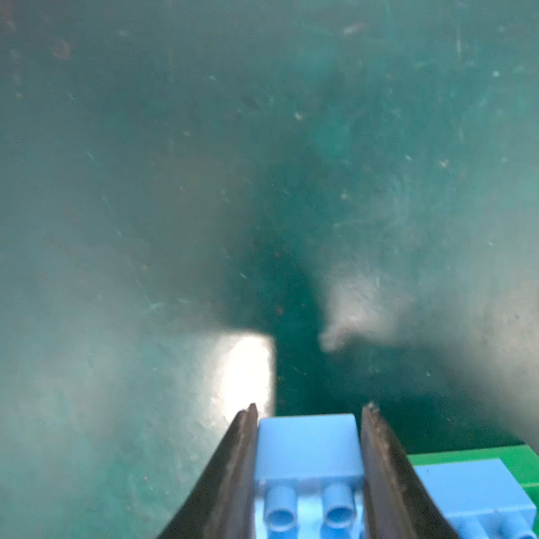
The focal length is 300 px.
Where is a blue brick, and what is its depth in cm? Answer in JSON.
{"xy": [308, 476], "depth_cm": 8.0}
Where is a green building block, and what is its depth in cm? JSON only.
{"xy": [536, 478], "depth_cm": 12.6}
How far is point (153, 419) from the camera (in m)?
0.125
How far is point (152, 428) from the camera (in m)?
0.126
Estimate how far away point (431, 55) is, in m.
0.103
